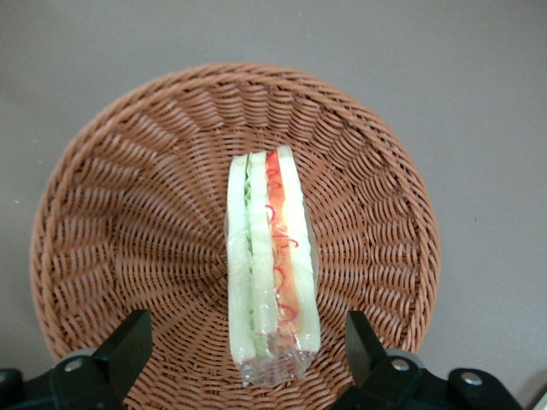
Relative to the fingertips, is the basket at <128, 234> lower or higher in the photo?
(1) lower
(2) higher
2
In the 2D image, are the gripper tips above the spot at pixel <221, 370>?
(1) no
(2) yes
2
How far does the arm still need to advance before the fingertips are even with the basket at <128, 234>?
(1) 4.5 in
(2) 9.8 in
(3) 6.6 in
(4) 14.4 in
1
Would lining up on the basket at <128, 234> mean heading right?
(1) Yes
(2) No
2
